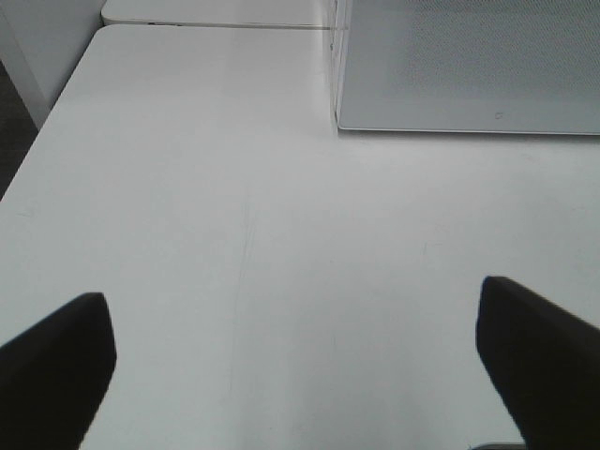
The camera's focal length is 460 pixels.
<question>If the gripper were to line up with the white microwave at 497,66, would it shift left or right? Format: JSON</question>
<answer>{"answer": "right"}</answer>
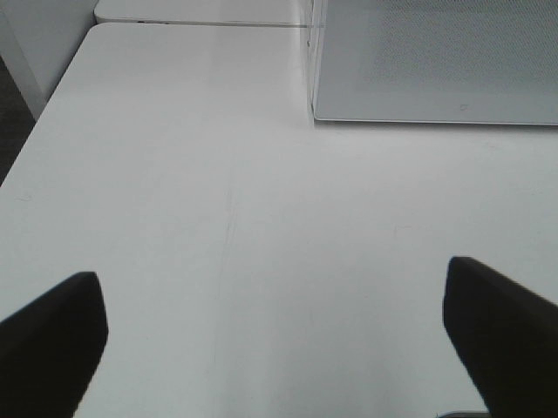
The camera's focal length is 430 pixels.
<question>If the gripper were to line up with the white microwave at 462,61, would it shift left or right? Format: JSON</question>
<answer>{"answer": "right"}</answer>
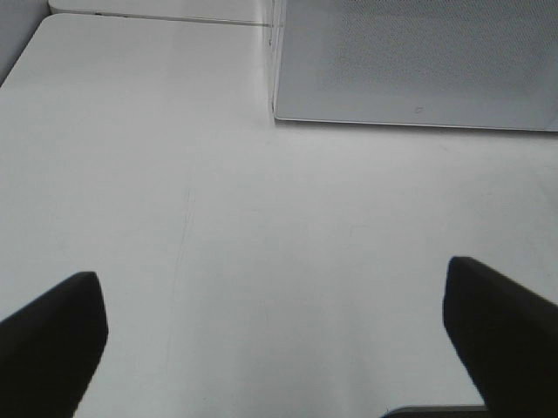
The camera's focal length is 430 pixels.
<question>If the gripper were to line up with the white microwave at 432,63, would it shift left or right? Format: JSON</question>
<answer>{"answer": "right"}</answer>
